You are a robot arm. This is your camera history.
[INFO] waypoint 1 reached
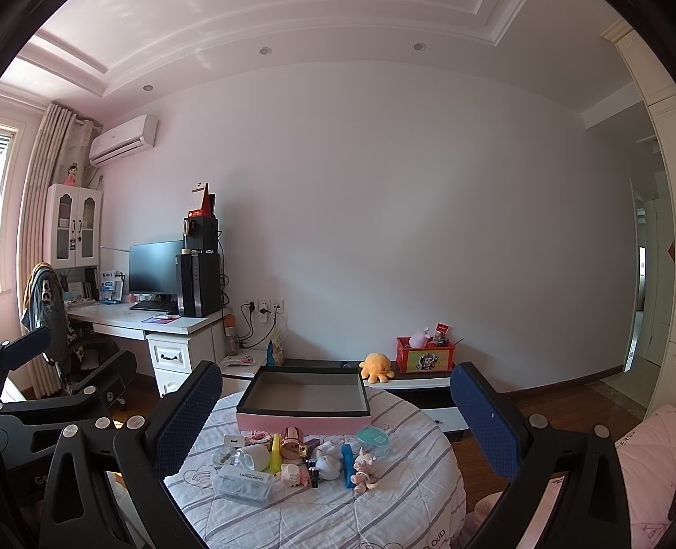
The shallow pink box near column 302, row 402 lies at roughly 0.62 meters from the camera.
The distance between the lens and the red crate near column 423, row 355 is 1.49 meters.
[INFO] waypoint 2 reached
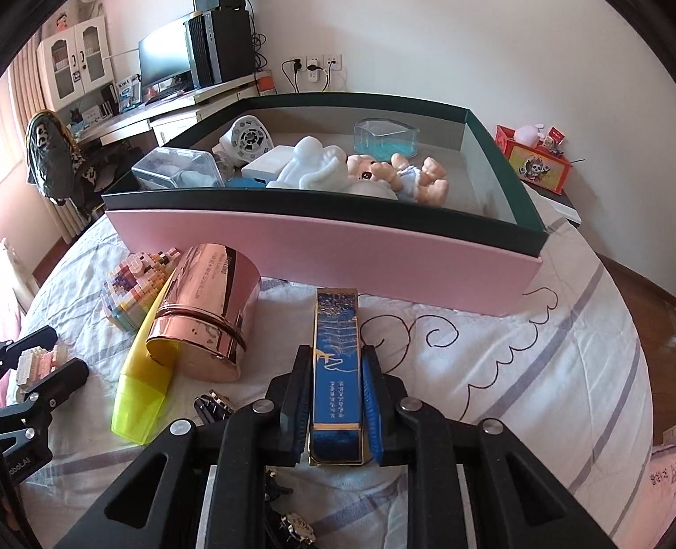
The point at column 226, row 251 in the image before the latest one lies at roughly 1.73 meters from the camera.
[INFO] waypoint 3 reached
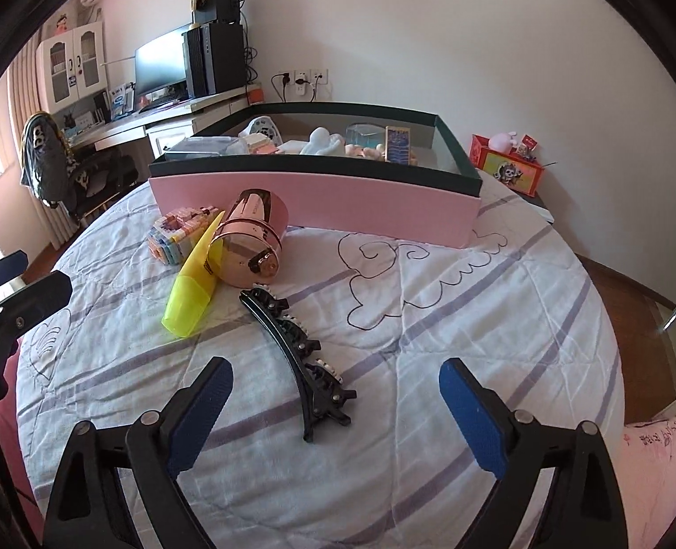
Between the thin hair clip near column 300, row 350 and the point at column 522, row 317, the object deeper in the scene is the point at column 522, row 317.
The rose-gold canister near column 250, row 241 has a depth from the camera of 0.15 meters.
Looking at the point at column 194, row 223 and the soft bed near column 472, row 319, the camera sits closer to the soft bed near column 472, row 319.
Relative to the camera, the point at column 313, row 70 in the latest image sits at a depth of 1.07 meters.
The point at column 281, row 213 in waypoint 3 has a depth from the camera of 0.18 meters.
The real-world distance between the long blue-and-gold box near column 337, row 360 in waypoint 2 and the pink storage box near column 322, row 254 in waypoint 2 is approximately 0.05 meters.
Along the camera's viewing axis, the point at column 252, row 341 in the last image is 0.14 meters out.
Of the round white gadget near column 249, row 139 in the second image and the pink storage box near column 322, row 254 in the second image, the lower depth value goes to the pink storage box.
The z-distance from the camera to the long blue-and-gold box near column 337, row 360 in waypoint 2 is 0.10 meters.
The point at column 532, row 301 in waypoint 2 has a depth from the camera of 0.14 meters.
